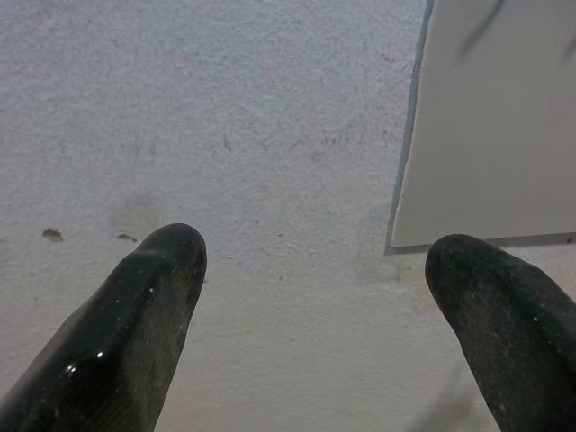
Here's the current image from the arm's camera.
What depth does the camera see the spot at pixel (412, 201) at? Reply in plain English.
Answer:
I'd estimate 20.6 cm.
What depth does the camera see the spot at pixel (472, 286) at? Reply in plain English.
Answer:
I'd estimate 8.1 cm.
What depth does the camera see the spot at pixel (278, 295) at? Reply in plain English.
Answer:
I'd estimate 21.2 cm.
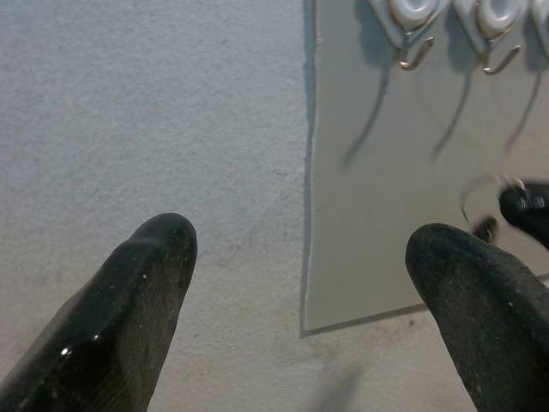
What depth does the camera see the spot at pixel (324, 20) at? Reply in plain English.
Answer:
I'd estimate 17.3 cm.
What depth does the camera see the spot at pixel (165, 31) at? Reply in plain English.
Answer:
I'd estimate 15.2 cm.
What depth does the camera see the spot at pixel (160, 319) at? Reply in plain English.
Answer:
I'd estimate 7.5 cm.
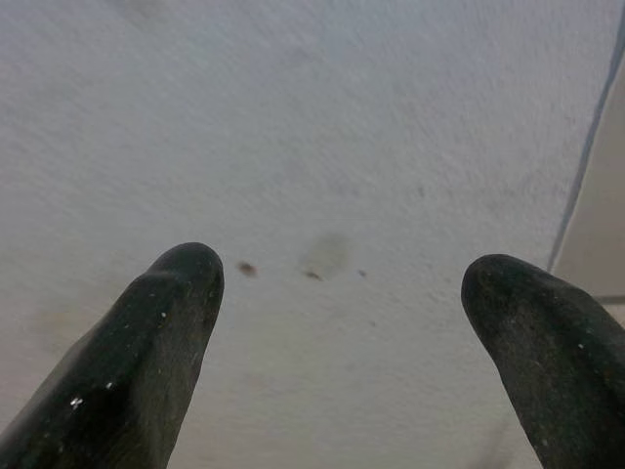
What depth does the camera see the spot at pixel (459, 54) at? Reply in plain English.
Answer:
I'd estimate 18.6 cm.
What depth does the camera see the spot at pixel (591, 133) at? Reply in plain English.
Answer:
I'd estimate 21.6 cm.
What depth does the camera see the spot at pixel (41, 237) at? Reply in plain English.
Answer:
I'd estimate 16.8 cm.
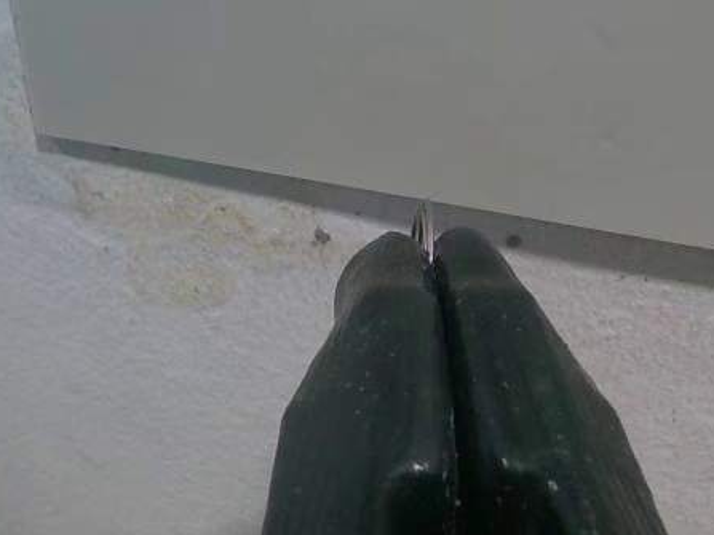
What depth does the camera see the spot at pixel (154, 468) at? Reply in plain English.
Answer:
I'd estimate 24.8 cm.
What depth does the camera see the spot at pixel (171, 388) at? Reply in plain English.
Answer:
I'd estimate 22.1 cm.
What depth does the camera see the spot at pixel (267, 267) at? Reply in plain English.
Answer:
I'd estimate 17.9 cm.
